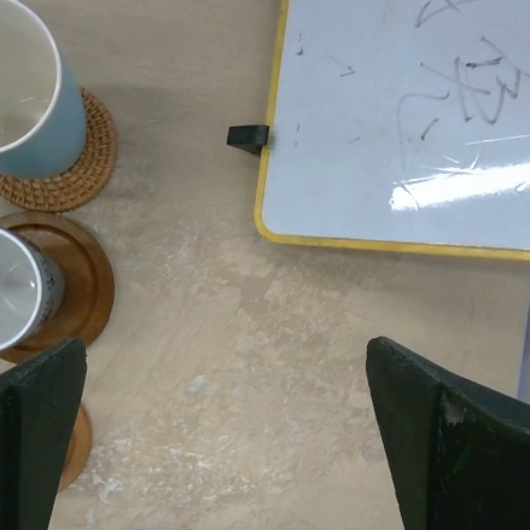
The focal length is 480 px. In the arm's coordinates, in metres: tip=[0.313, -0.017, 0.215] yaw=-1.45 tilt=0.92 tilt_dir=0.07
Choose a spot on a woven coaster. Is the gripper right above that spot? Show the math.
Woven coaster: pixel (64, 192)
Where the gripper would land: (211, 325)
Gap right in the image ≈ -0.105 m
Gap up in the image ≈ 0.096 m
Image right, in the arm's axes = (cos(yaw), sin(yaw)) = (cos(-1.45), sin(-1.45)) = (0.121, -0.993)
Image up, in the arm's axes = (-sin(yaw), cos(yaw)) = (0.993, 0.121)
Move = gap right × image right + gap up × image up = -0.105 × (0.121, -0.993) + 0.096 × (0.993, 0.121) = (0.083, 0.116) m
Target = tip + move = (0.313, -0.017) + (0.083, 0.116) = (0.396, 0.099) m
Length of the move = √(0.083² + 0.116²) = 0.143 m
Lined up (within 0.02 m)? 0.143 ≥ 0.02, so no
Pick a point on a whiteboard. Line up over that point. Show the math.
Whiteboard: pixel (440, 126)
Where the gripper would land: (211, 325)
Gap right in the image ≈ 0.131 m
Gap up in the image ≈ 0.118 m
Image right, in the arm's axes = (cos(yaw), sin(yaw)) = (cos(-1.45), sin(-1.45)) = (0.121, -0.993)
Image up, in the arm's axes = (-sin(yaw), cos(yaw)) = (0.993, 0.121)
Move = gap right × image right + gap up × image up = 0.131 × (0.121, -0.993) + 0.118 × (0.993, 0.121) = (0.133, -0.116) m
Target = tip + move = (0.313, -0.017) + (0.133, -0.116) = (0.446, -0.133) m
Length of the move = √(0.133² + (-0.116)²) = 0.176 m
Already lined up (within 0.02 m)? 0.176 ≥ 0.02, so no
